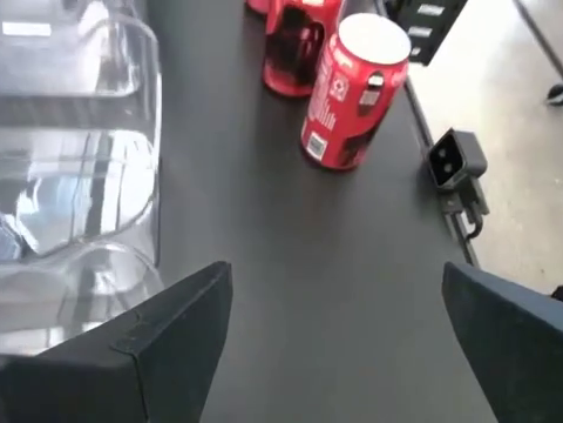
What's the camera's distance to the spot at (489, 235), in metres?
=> 1.253 m
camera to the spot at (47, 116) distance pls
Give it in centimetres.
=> 33.6 cm
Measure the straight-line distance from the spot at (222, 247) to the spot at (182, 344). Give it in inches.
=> 8.9 in
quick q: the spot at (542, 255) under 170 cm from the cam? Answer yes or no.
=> Yes
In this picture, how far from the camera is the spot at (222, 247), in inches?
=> 11.8 in
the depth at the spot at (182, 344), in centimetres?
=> 7.5 cm
